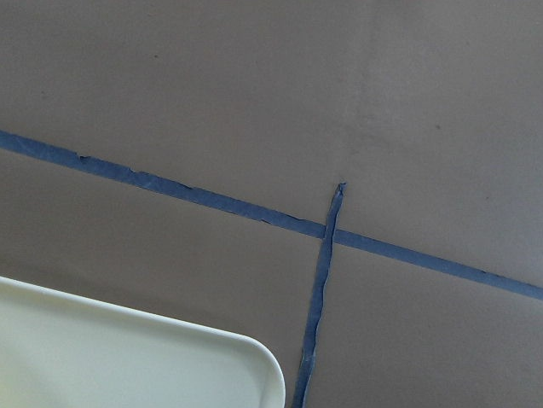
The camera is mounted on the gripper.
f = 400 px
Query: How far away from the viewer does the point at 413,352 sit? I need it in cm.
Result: 28.0 centimeters or so.
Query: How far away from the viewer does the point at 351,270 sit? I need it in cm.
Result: 27.6 centimeters or so.
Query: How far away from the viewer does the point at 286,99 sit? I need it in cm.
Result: 28.3 centimeters or so.
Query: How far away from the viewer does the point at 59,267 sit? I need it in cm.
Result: 21.9 centimeters or so.
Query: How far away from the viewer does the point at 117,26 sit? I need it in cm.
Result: 25.4 centimeters or so.
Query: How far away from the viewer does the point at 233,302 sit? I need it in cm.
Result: 24.6 centimeters or so.
